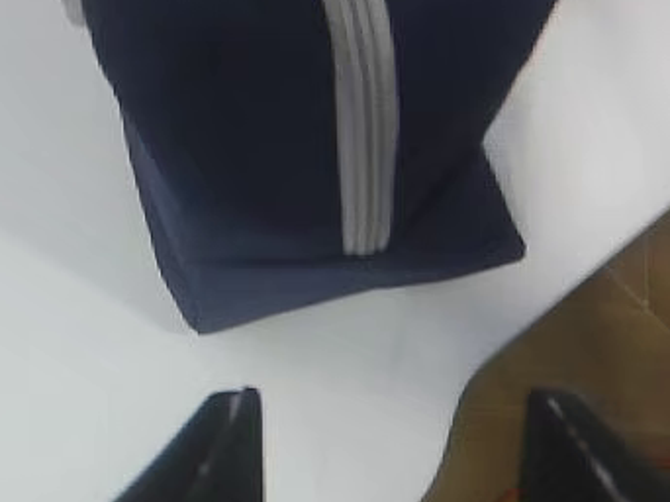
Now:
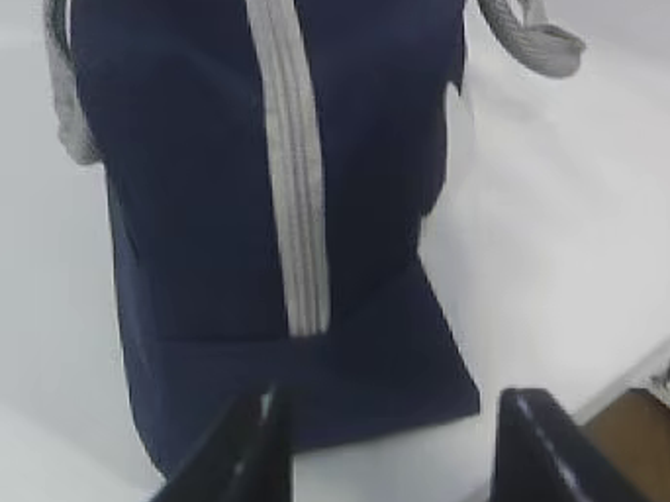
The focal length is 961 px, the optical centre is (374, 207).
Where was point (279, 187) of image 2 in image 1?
[345, 140]
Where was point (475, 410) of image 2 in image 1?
[519, 256]
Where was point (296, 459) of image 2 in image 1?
[331, 297]
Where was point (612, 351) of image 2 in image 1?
[660, 174]
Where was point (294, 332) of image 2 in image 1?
[349, 251]
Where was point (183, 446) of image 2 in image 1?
[220, 315]
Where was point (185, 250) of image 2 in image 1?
[231, 195]
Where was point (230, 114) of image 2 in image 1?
[290, 73]
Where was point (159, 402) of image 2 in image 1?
[197, 290]
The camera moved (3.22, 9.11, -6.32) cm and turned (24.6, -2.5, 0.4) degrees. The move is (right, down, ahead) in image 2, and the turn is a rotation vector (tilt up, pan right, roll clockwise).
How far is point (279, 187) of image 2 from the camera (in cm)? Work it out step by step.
Match in image 1: (345, 140)
Lens distortion: small
Corrected for the turn = (345, 140) rotated by (-24.6, 2.5, -0.4) degrees = (388, 569)
Parallax in y = 569 − 187 = 382 px
Pixels from centre = 569 − 207 = 362 px
Depth = (focal length × move down − pixels from centre × move ahead) / parallax = (961 × 9.11 − 362 × (-6.32)) / 382 = (8754.71 − (-2287.84)) / 382 = 11042.55 / 382 = 28.9 cm
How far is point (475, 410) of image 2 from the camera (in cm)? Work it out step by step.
Match in image 1: (519, 256)
Lens distortion: small
Corrected for the turn = (519, 256) rotated by (-24.6, 2.5, -0.4) degrees = (586, 709)
Parallax in y = 709 − 410 = 299 px
Pixels from centre = 709 − 207 = 502 px
Depth = (focal length × move down − pixels from centre × move ahead) / parallax = (961 × 9.11 − 502 × (-6.32)) / 299 = (8754.71 − (-3172.64)) / 299 = 11927.35 / 299 = 39.9 cm
